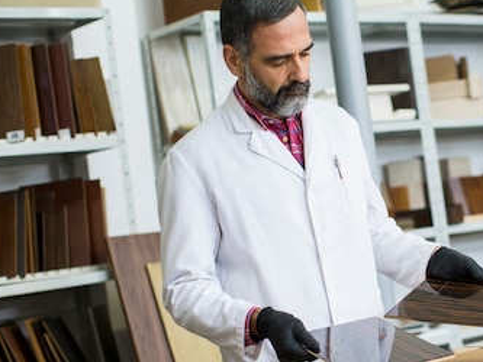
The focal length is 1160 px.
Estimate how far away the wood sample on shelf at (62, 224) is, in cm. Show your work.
Edge pixels: (58, 181), (67, 267)
Real size ≈ 29.4 cm
Size in pixels = √((67 - 58)² + (267 - 181)²) = 86 px
Depth = focal length · real size / size in pixels = 1160 · 29.4 / 86 = 396.6 cm
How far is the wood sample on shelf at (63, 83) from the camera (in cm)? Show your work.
Edge pixels: (57, 42), (71, 135)
Real size ≈ 32.1 cm
Size in pixels = √((71 - 57)² + (135 - 42)²) = 94 px
Depth = focal length · real size / size in pixels = 1160 · 32.1 / 94 = 396.1 cm
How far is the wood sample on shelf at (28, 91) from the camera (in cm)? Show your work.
Edge pixels: (24, 43), (33, 137)
Real size ≈ 31.8 cm
Size in pixels = √((33 - 24)² + (137 - 43)²) = 94 px
Depth = focal length · real size / size in pixels = 1160 · 31.8 / 94 = 392.4 cm
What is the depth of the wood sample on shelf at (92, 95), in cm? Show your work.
Edge pixels: (86, 58), (97, 133)
Real size ≈ 26.3 cm
Size in pixels = √((97 - 86)² + (133 - 58)²) = 76 px
Depth = focal length · real size / size in pixels = 1160 · 26.3 / 76 = 401.4 cm
